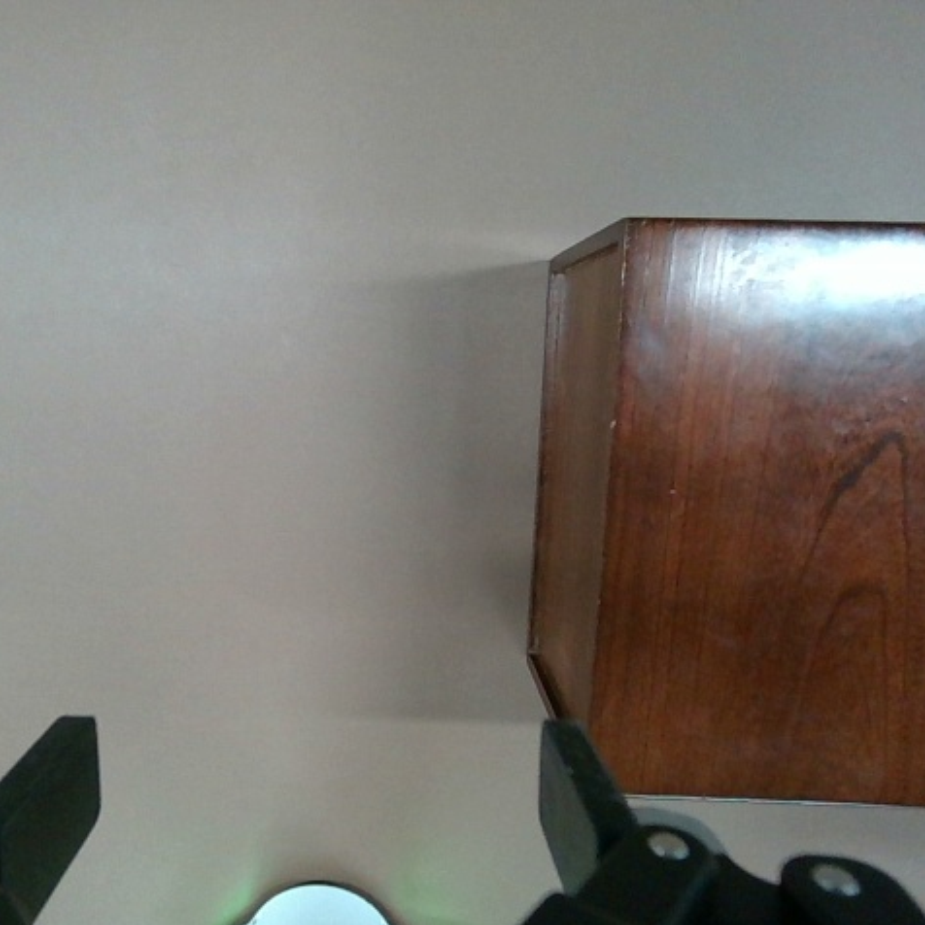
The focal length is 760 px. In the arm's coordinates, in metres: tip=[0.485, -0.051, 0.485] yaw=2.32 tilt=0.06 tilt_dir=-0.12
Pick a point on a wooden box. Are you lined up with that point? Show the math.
Wooden box: pixel (758, 572)
Going straight down, the gripper lands at: (381, 474)
Offset right in the image ≈ 0.225 m
Offset up in the image ≈ -0.034 m
Image right, in the arm's axes = (cos(yaw), sin(yaw)) = (cos(2.32), sin(2.32)) = (-0.681, 0.732)
Image up, in the arm's axes = (-sin(yaw), cos(yaw)) = (-0.732, -0.681)
Move = offset right * image right + offset up * image up = 0.225 * (-0.681, 0.732) + (-0.034) * (-0.732, -0.681) = (-0.128, 0.188) m
New position = tip + move = (0.485, -0.051) + (-0.128, 0.188) = (0.357, 0.137) m
Length of the move = sqrt((-0.128)^2 + 0.188^2) = 0.227 m
Lined up (within 0.02 m)? 0.227 >= 0.02, so no
